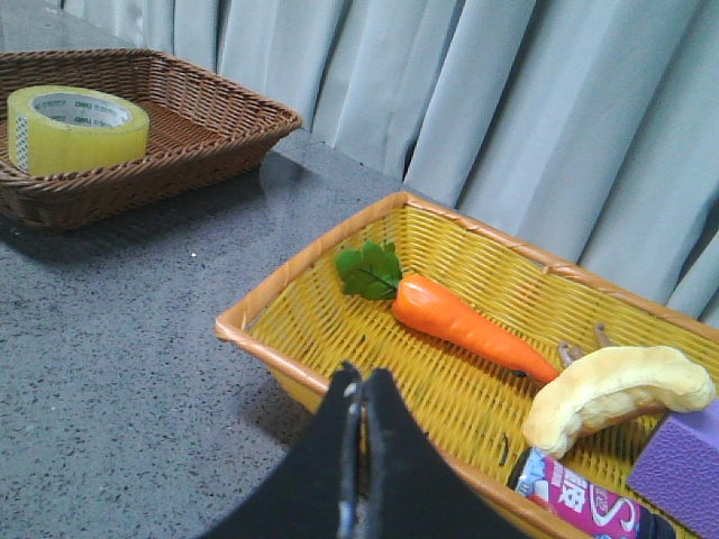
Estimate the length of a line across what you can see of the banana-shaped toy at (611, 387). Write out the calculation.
Actual size ≈ 5.0 cm
Edges: (598, 349), (623, 420)
Size in pixels = sqrt((623 - 598)^2 + (420 - 349)^2) = 75 px
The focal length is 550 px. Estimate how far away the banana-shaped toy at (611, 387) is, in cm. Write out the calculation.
Distance from the camera = focal length * actual size / size in pixels = 550 * 5.0 / 75 = 36.7 cm
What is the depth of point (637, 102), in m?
0.574
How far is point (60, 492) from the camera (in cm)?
26.4
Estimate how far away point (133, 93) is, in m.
0.661
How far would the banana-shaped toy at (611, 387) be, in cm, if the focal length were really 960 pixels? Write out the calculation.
Distance from the camera = focal length * actual size / size in pixels = 960 * 5.0 / 75 = 64.0 cm
